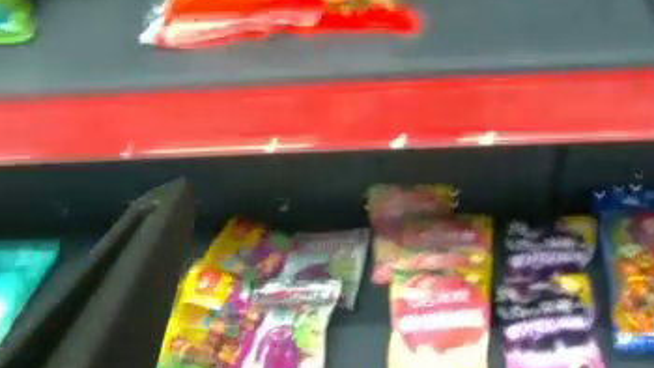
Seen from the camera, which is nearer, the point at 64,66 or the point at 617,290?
the point at 64,66

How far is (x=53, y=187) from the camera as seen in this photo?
92.0cm

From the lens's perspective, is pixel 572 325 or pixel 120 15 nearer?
pixel 120 15

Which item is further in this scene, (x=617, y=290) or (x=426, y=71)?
(x=617, y=290)

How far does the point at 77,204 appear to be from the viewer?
36.82 inches

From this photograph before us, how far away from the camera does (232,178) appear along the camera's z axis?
0.86 meters

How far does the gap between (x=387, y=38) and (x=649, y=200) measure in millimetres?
501

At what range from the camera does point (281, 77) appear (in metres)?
0.38

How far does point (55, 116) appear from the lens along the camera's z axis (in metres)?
0.41

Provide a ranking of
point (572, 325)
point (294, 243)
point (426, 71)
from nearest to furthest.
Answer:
point (426, 71) → point (572, 325) → point (294, 243)

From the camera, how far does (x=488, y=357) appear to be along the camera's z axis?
64.8 centimetres

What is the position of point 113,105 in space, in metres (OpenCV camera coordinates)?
(-0.132, -0.048, 0.403)

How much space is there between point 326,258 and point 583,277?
0.32 meters

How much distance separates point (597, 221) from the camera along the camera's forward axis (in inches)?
28.79

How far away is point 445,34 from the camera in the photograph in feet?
1.29

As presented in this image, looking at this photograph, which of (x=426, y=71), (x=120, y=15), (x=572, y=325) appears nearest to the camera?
(x=426, y=71)

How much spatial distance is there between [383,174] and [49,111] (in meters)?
0.47

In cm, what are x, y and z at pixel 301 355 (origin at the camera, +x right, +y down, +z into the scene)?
(-2.6, 19.1, 67.4)

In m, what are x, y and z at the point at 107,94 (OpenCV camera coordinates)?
(-0.135, -0.055, 0.402)

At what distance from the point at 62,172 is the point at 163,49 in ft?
1.75

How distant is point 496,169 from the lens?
2.544 ft

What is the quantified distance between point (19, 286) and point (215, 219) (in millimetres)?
263

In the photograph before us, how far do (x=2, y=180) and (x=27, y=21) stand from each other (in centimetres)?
51.9
